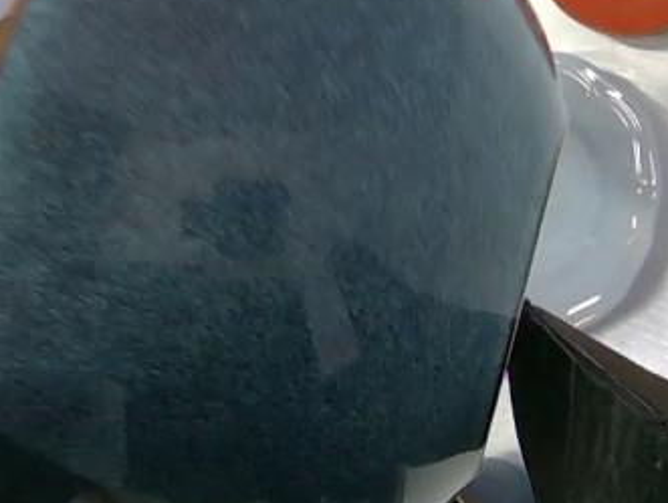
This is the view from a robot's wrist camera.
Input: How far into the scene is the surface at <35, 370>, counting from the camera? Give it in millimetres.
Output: 93
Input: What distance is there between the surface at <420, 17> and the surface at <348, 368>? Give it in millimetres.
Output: 46
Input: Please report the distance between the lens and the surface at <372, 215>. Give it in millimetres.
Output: 100
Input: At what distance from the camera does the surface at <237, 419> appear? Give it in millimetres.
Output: 98
